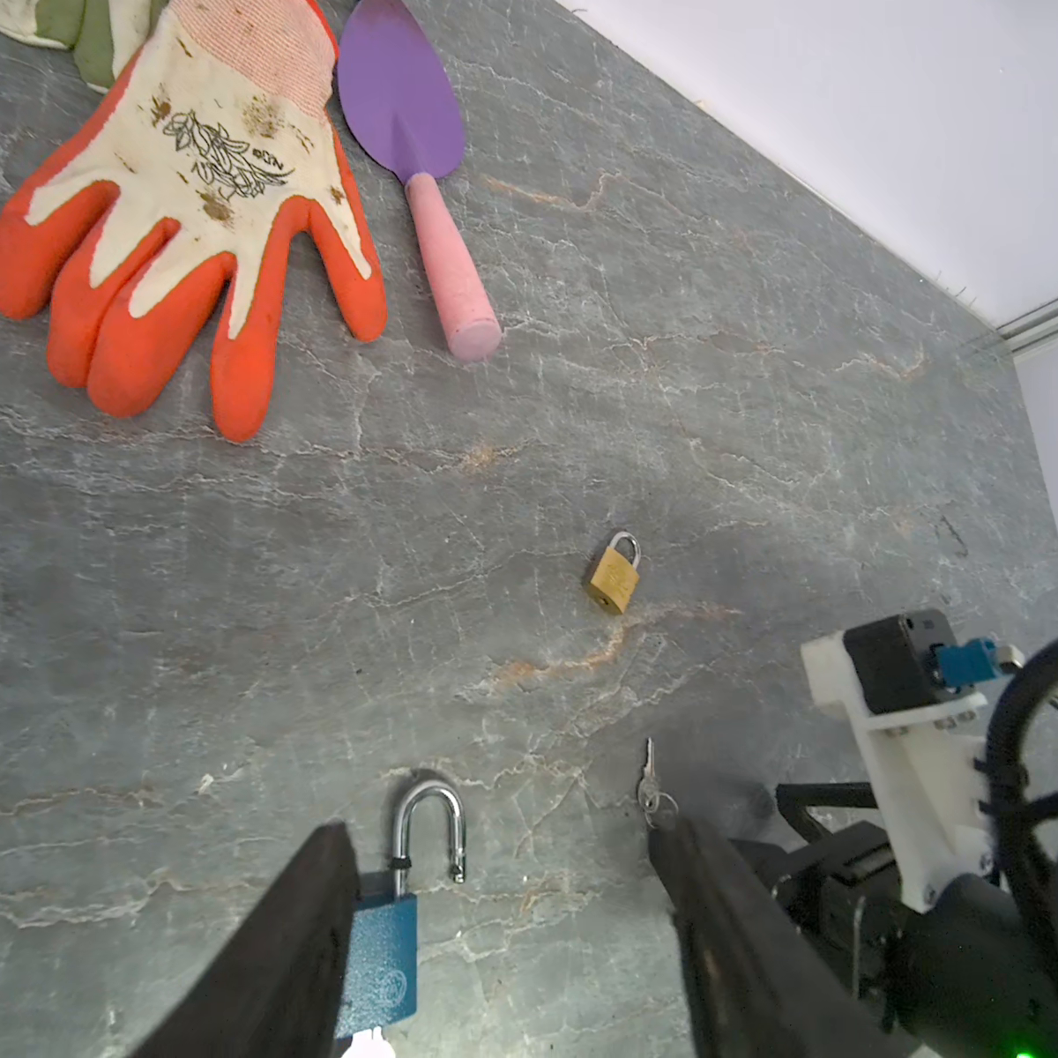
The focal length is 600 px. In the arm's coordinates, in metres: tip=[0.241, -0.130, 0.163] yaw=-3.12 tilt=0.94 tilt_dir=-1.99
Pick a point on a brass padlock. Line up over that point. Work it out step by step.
Brass padlock: pixel (612, 571)
Spot straight below the gripper: (287, 806)
Gap right in the image: about 0.148 m
Gap up in the image: about 0.100 m
Image right, in the arm's axes = (cos(yaw), sin(yaw)) = (cos(-3.12), sin(-3.12)) = (-1.000, -0.022)
Image up, in the arm's axes = (-sin(yaw), cos(yaw)) = (0.022, -1.000)
Move = gap right * image right + gap up * image up = 0.148 * (-1.000, -0.022) + 0.100 * (0.022, -1.000) = (-0.146, -0.103) m
Target = tip + move = (0.241, -0.130) + (-0.146, -0.103) = (0.095, -0.233) m
Length of the move = sqrt((-0.146)^2 + (-0.103)^2) = 0.179 m
Lined up before the move (within 0.02 m)? 0.179 >= 0.02, so no
